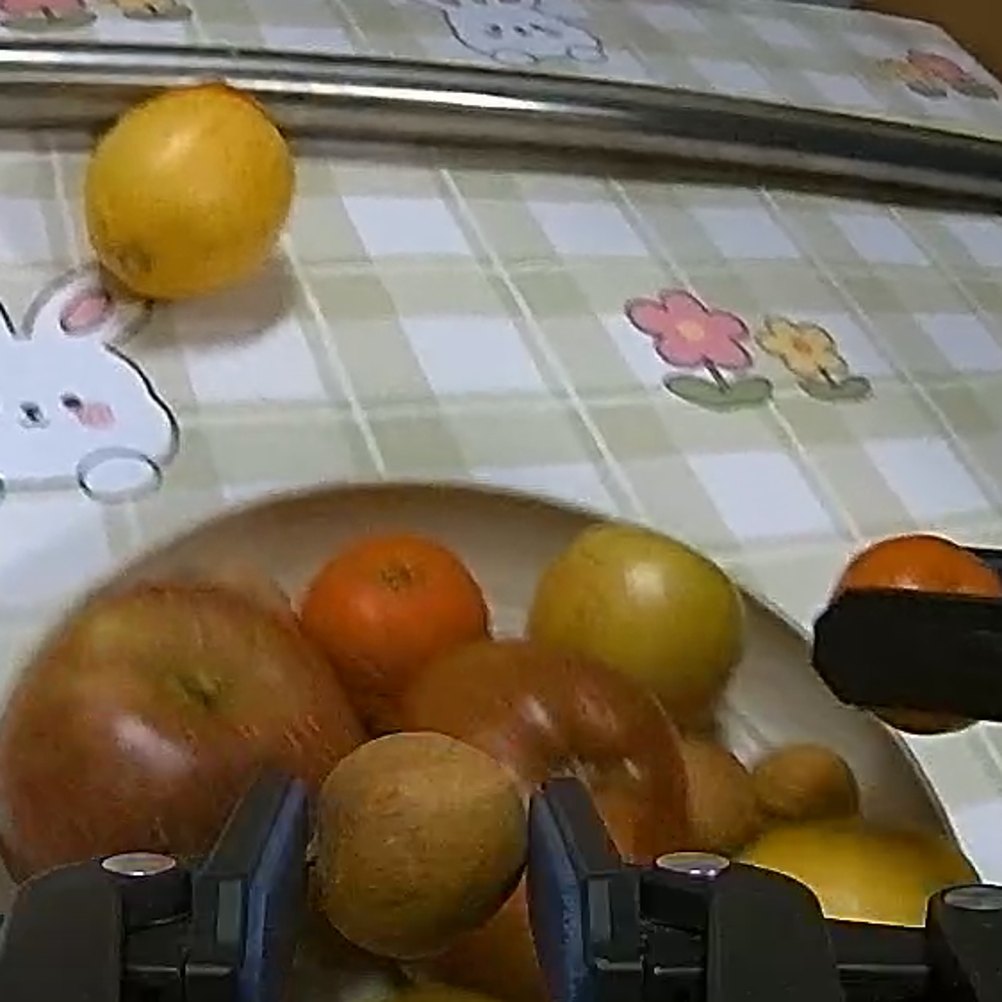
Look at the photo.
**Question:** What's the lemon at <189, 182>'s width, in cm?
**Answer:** 5.7 cm

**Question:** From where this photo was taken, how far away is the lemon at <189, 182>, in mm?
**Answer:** 335 mm

